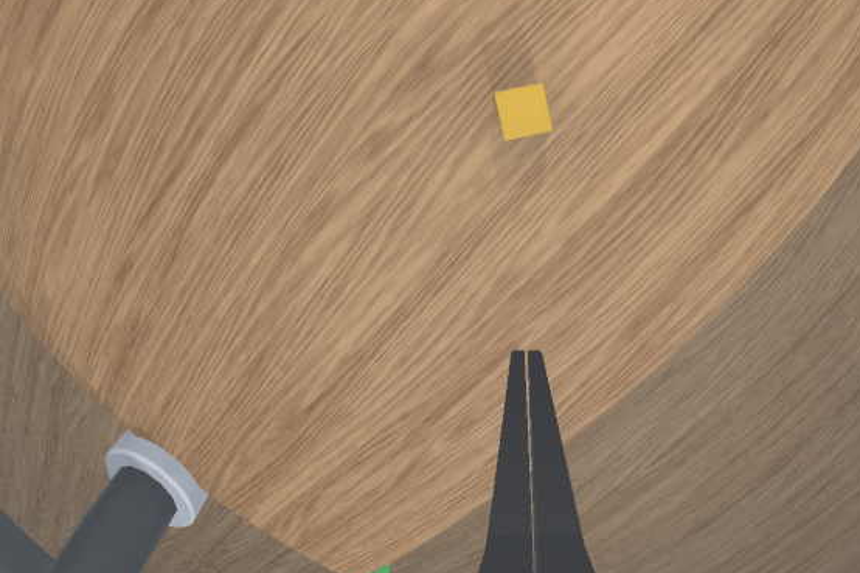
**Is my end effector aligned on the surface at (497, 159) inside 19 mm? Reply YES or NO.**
NO

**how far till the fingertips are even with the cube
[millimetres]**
The remaining forward travel before the fingers are even with the cube is 121 mm.

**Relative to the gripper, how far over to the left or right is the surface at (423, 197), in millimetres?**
Measured left/right from the fingertips, the surface at (423, 197) sits 43 mm to the left.

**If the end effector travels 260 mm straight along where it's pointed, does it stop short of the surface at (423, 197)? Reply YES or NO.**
NO

